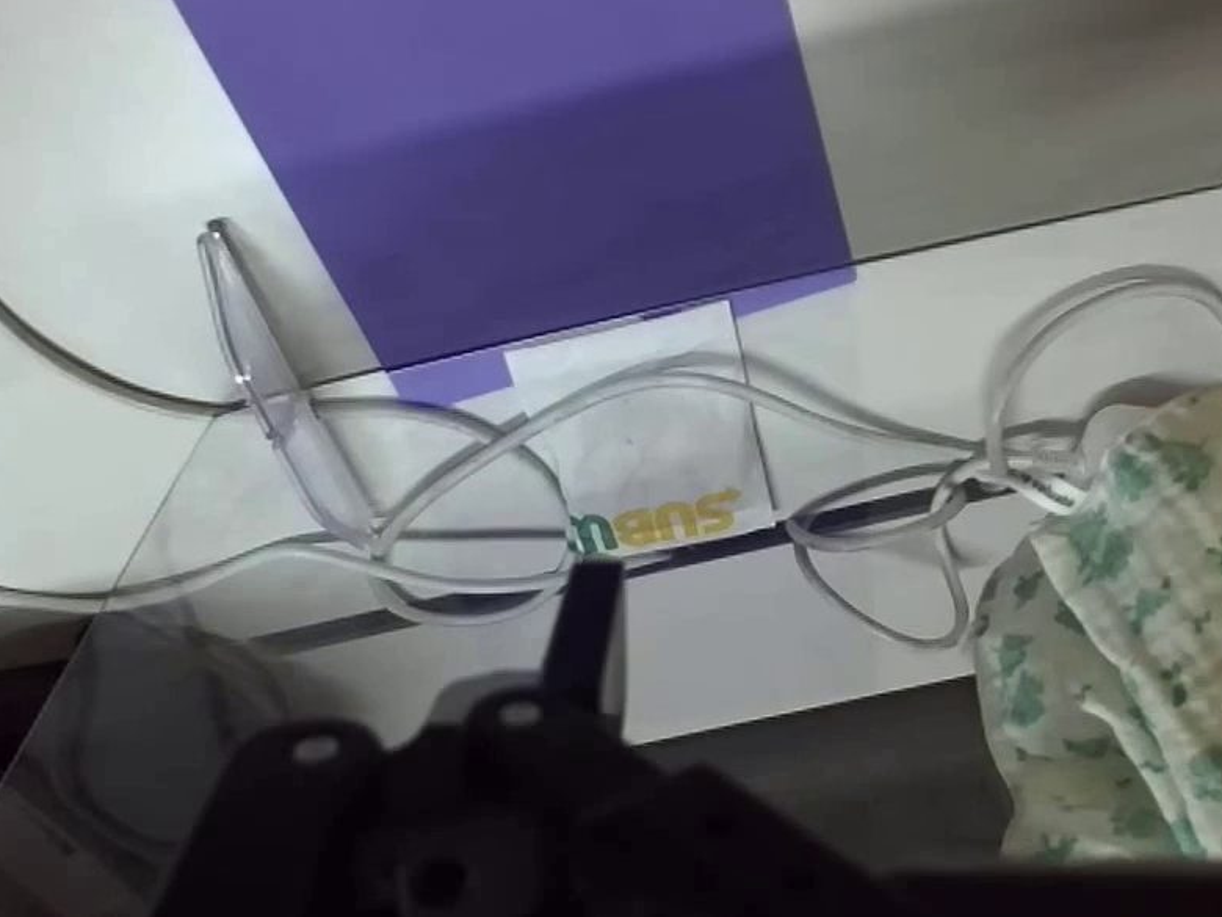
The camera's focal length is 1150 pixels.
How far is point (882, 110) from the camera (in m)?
0.565
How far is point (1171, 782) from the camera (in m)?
0.269
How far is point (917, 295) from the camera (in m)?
0.629
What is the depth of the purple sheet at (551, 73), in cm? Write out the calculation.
Physical size ≈ 26.1 cm
Edges: (256, 141), (789, 20)
Size in pixels = √((789 − 256)² + (141 − 20)²) = 547 px
Depth = focal length × physical size ÷ size in pixels = 1150 × 26.1 ÷ 547 = 54.9 cm
